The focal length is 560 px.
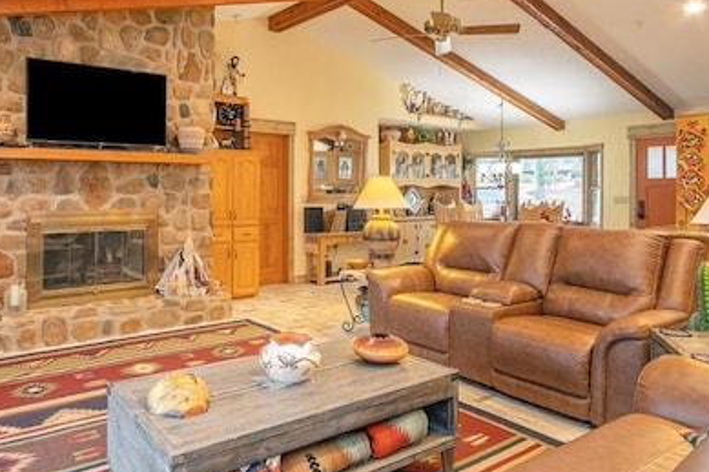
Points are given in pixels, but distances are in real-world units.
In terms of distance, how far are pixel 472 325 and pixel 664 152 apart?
5.77 metres

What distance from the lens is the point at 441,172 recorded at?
369 inches

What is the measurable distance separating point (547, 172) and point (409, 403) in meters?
7.88

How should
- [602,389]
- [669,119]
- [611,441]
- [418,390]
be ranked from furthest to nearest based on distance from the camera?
[669,119] > [602,389] > [418,390] > [611,441]

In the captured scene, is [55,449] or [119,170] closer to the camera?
[55,449]

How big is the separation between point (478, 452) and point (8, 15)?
14.2 ft

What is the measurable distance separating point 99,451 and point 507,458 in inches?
75.3

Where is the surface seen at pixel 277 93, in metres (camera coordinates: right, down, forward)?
(-1.01, -1.85, 7.04)

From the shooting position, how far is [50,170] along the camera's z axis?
4453 mm

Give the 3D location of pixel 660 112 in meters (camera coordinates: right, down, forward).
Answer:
(3.90, -1.64, 7.71)

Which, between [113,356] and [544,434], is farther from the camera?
[113,356]

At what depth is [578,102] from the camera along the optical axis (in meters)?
8.19

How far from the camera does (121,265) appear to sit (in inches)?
196

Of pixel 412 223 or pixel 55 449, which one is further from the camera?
pixel 412 223

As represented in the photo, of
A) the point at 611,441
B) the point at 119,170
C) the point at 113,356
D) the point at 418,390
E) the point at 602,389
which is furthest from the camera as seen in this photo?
the point at 119,170

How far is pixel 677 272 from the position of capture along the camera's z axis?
11.2 ft

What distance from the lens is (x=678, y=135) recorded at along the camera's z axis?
706cm

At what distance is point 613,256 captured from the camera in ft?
11.8

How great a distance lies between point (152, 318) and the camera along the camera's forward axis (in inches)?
189

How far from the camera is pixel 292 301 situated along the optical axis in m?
6.30

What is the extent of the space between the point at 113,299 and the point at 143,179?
114 centimetres

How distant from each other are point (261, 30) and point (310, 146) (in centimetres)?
165

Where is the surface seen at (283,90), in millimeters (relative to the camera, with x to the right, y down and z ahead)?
(-944, -1913, 7098)
